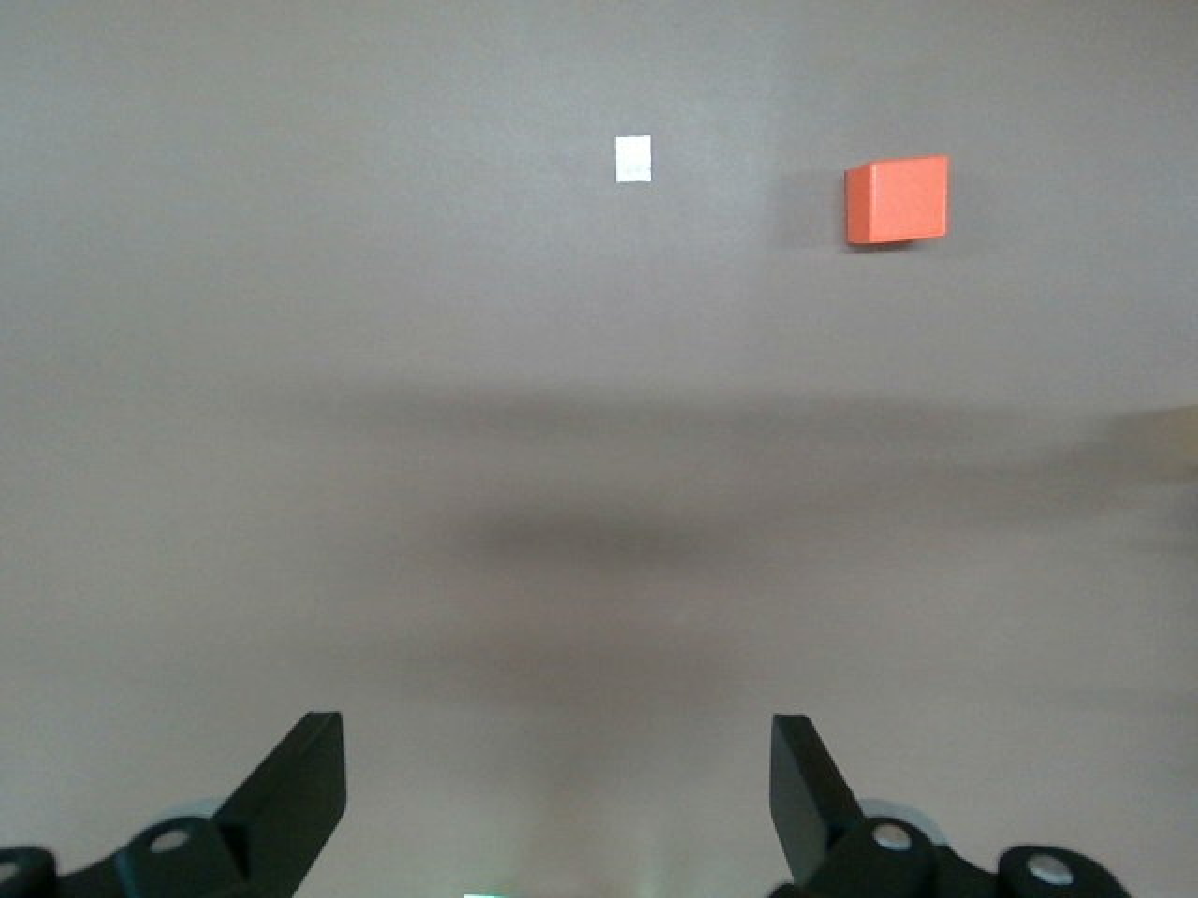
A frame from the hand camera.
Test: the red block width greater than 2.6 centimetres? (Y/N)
Y.
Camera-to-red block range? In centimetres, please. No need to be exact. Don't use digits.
Forty-six centimetres.
